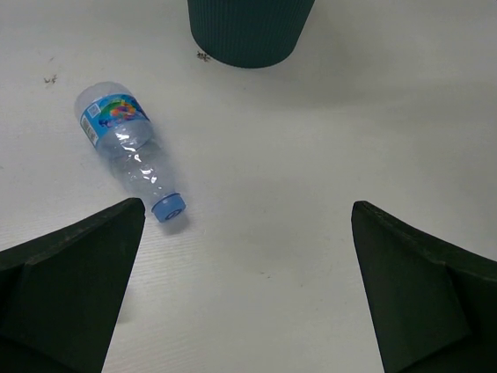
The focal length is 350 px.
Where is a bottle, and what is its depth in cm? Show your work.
Pixel: (118, 128)
Edges: (92, 86), (173, 216)
Apparent size = sqrt((173 - 92)^2 + (216 - 86)^2) = 153 px
Actual size ≈ 16.3 cm
Distance = focal length * actual size / apparent size = 350 * 16.3 / 153 = 37.3 cm
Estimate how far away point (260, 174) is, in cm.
41.4
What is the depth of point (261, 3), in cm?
39.5
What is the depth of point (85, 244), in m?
0.102
